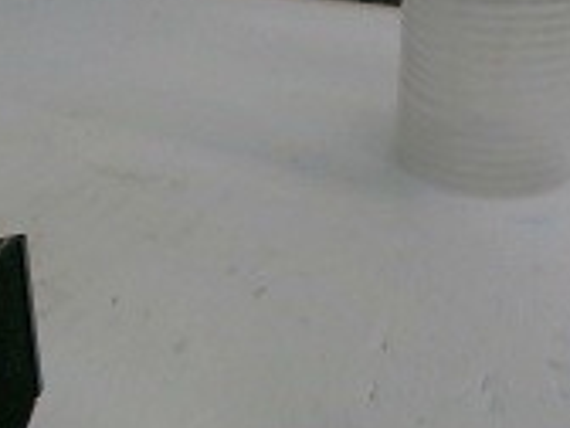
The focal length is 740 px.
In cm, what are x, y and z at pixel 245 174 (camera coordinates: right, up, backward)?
(-1.6, 1.5, -28.8)

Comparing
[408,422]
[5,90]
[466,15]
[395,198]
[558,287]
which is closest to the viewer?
[408,422]

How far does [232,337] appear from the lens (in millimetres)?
205

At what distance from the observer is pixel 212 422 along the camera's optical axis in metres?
0.18

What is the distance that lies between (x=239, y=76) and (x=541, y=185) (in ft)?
0.56

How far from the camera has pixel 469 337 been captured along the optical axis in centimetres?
20.2

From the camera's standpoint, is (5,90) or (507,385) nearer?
(507,385)

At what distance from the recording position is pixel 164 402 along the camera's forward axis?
0.18 metres

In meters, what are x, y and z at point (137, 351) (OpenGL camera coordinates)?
(-0.041, -0.038, -0.201)

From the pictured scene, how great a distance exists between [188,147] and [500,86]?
0.13 m

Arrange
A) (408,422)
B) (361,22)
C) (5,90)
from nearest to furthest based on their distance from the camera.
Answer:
(408,422)
(5,90)
(361,22)

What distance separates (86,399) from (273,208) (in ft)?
0.34

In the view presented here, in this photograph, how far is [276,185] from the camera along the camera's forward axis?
0.28 meters

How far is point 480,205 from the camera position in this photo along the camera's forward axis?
26.2 cm

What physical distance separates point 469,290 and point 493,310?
11 millimetres

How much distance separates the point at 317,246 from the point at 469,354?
0.215ft

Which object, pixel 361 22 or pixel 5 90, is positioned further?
pixel 361 22

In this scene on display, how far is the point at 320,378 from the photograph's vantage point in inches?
7.47

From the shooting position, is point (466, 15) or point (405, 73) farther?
point (405, 73)

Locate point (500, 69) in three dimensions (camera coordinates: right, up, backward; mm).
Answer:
(69, 46, -246)

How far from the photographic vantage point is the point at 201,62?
399 mm

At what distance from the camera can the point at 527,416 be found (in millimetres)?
177

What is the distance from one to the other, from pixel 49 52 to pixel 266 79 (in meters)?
0.14
